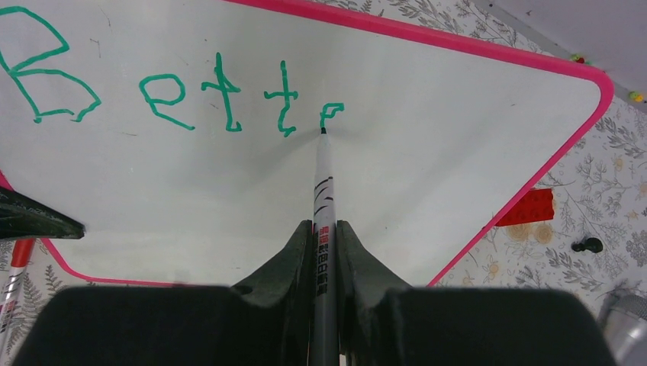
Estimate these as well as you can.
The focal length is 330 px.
Input: At what distance from the camera does the spot at [77, 275] appear?
Output: approx. 11.5 inches
Input: Depth of the spot at [394, 80] from the viewer?
Output: approx. 6.6 inches
Input: Find out if the spot at [564, 168] is farther than 9 inches from the camera
Reply YES or NO.
Output: YES
Input: Determine whether the spot at [189, 165] is located at a distance greater than 3.6 inches from the camera. Reply YES or NO.
Output: YES
Input: Quick one: depth of the spot at [51, 278]?
Output: approx. 12.5 inches
